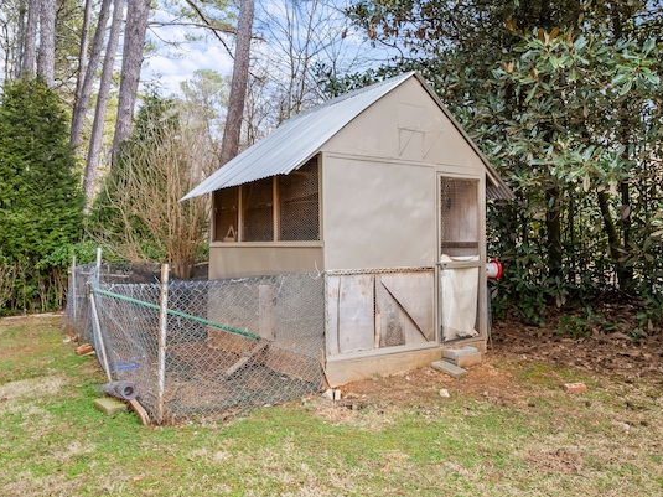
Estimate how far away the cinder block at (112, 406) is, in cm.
414.8
